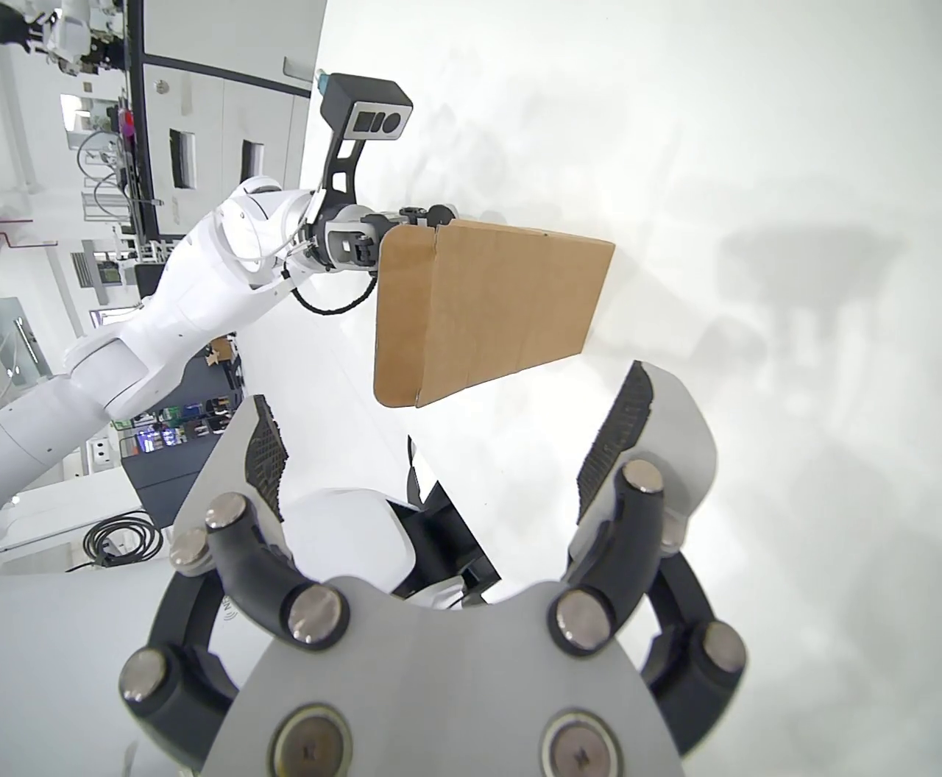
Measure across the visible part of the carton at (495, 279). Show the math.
Physical size ≈ 8.0 cm
Endpoints: (489, 380), (499, 224)
Size in the image = sqrt((499 - 489)^2 + (380 - 224)^2) = 156 px
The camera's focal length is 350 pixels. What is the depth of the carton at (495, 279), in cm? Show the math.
Distance = focal length * physical size / size in the image = 350 * 8.0 / 156 = 17.9 cm
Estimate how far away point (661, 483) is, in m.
0.07
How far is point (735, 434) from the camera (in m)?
0.20
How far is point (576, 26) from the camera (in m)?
0.22
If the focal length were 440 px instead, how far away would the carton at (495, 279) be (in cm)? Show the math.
Distance = focal length * physical size / size in the image = 440 * 8.0 / 156 = 22.6 cm
